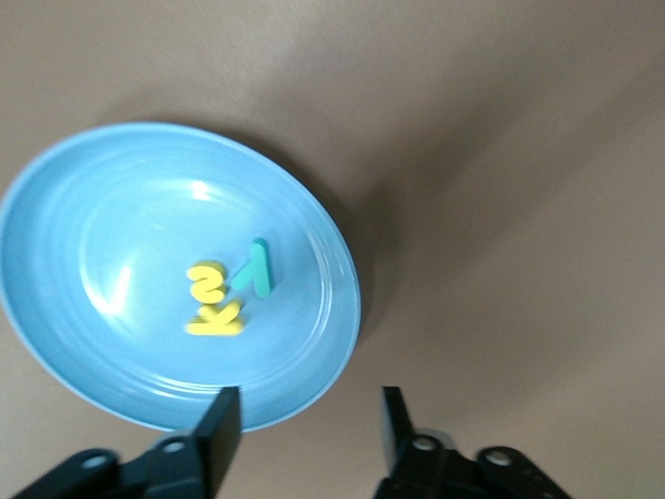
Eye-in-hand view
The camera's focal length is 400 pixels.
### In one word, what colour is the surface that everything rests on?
Beige

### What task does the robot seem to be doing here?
It seems to be reaching toward a plate holding small toy characters, perhaps to pick something up.

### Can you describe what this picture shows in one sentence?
A blue plate holding two yellow pieces and one teal piece shaped like characters sits on a plain beige surface, with two black gripper fingers at the bottom edge.

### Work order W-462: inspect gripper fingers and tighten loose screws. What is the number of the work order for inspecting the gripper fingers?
W-462

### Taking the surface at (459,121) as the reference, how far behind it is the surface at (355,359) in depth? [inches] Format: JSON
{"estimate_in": 2.5}

